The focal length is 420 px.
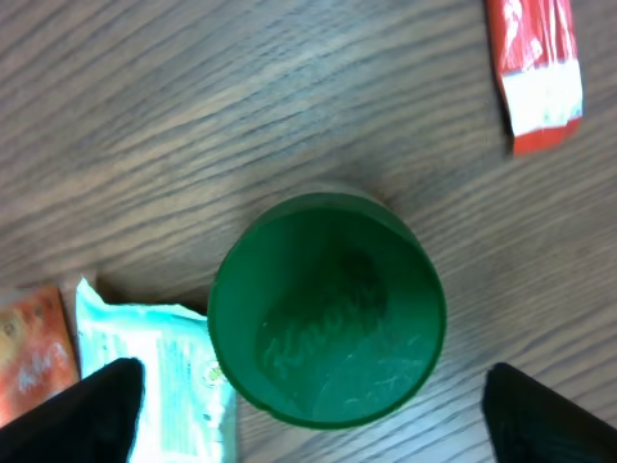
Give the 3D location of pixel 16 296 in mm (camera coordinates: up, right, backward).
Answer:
(-32, -145, -208)

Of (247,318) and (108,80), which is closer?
(247,318)

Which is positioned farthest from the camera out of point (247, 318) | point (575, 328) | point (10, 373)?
point (575, 328)

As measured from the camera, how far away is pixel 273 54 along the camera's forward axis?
18.0 cm

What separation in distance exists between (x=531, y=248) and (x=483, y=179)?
4.0 cm

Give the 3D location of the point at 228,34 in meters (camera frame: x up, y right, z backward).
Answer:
(0.085, -0.035, -0.180)

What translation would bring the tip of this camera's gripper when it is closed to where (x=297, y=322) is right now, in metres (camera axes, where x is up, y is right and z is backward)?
(0.011, -0.004, -0.014)

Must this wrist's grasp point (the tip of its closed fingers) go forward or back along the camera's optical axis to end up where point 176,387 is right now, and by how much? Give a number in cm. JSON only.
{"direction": "forward", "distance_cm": 9.1}

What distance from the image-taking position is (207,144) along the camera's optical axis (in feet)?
0.621

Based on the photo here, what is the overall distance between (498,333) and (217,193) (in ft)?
0.488

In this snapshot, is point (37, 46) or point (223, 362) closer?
point (223, 362)

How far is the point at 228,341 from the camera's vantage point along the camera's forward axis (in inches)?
4.43

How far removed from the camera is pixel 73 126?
191mm

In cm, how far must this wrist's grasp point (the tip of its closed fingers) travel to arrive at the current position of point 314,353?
1.6

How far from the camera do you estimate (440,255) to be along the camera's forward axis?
0.193 meters

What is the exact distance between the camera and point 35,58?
7.33 inches

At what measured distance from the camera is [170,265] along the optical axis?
201 millimetres

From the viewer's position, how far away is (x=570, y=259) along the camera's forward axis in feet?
0.623

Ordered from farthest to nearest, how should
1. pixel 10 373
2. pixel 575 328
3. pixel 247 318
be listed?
pixel 575 328
pixel 10 373
pixel 247 318

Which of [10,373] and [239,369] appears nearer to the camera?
[239,369]

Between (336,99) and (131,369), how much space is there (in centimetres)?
13.7

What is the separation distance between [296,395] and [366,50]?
5.55 inches

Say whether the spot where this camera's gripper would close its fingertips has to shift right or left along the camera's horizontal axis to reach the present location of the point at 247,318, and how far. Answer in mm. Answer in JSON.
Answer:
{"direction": "left", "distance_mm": 18}

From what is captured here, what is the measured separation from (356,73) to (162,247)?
120 millimetres

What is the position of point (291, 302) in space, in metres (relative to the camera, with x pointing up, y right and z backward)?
(-0.018, -0.004, -0.108)

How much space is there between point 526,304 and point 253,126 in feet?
0.497

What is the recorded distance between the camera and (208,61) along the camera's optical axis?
0.182 m
